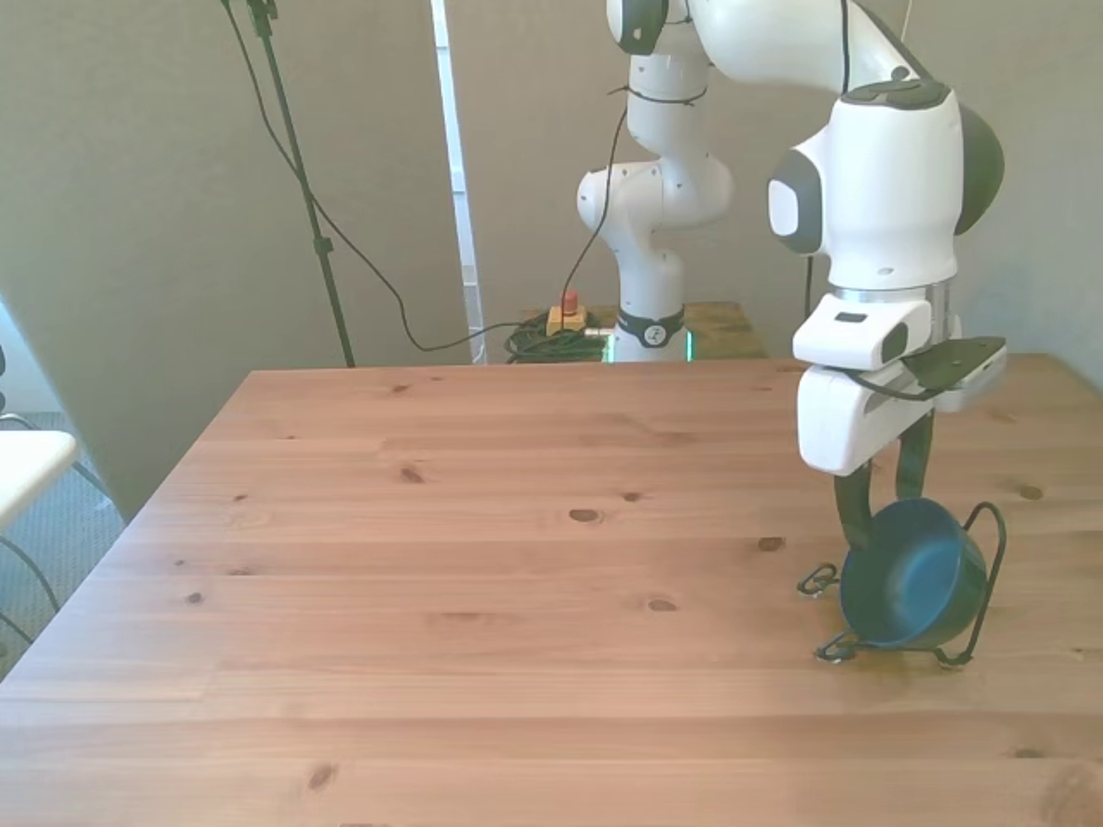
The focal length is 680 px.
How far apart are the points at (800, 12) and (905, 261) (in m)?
0.29
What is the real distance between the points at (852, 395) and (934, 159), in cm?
15.9
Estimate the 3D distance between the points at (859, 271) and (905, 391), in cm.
10.8
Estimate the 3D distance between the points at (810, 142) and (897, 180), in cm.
10.5
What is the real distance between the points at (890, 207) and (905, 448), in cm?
23.4
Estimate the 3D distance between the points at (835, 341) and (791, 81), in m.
0.34
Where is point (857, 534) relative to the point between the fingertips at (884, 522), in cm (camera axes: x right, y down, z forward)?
-3.9, 0.4, -3.5
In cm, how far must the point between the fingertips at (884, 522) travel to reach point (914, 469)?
5.4
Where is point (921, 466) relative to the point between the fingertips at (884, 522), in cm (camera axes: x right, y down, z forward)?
3.0, -4.9, -0.2
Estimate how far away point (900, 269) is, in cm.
46.7
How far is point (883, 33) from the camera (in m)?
0.60
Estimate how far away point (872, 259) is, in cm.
47.4
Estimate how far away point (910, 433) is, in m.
0.58
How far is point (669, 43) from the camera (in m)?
0.80
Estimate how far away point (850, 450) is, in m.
0.48
